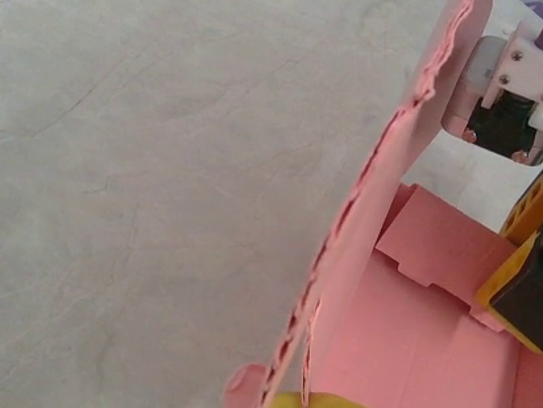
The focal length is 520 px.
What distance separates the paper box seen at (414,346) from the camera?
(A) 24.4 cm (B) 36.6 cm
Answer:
A
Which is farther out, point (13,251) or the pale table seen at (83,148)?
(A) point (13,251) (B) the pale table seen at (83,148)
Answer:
B
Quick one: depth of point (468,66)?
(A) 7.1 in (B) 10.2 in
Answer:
A
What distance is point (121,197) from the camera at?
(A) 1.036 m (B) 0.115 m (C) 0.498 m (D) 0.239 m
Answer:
D
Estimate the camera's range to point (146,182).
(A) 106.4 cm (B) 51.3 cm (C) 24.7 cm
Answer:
C
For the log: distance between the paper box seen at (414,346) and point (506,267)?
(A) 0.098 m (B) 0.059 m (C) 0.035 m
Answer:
B
